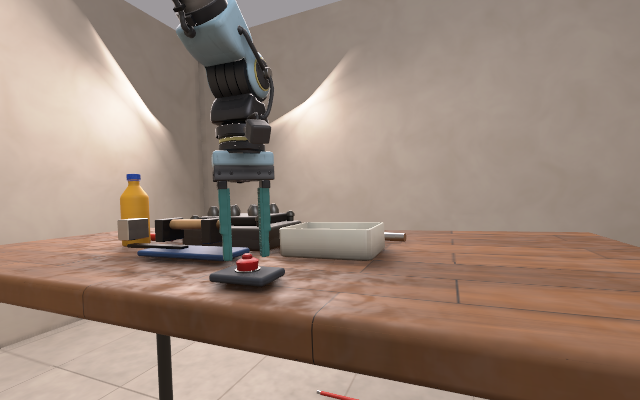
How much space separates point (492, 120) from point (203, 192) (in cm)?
316.4

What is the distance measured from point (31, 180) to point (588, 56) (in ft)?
13.767

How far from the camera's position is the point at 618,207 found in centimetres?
224.0

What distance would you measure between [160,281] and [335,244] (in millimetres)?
279

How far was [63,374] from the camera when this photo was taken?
66.62 inches

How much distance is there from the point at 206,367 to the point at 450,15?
321.8cm

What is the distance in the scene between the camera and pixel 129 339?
82.41 inches

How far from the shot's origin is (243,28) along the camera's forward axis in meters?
0.373

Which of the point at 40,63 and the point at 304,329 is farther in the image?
the point at 40,63

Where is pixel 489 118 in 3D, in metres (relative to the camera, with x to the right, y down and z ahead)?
(1.412, -0.679, 2.543)

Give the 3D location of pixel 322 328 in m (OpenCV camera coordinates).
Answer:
(0.002, 0.120, 0.286)

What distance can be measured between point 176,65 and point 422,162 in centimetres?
287.4

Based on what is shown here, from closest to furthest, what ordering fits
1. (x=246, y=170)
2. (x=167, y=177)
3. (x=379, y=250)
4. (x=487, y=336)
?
1. (x=487, y=336)
2. (x=246, y=170)
3. (x=379, y=250)
4. (x=167, y=177)

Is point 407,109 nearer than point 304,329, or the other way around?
point 304,329

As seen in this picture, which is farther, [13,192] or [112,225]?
[112,225]

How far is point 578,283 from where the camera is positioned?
36.2cm

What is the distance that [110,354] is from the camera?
1.896 meters

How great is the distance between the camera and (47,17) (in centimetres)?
232.3

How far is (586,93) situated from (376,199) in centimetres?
177.9

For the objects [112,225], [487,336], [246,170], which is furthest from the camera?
[112,225]

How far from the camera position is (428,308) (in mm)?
302

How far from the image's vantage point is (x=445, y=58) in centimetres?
266.0

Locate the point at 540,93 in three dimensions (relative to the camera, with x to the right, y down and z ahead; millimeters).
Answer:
(1735, -838, 2402)
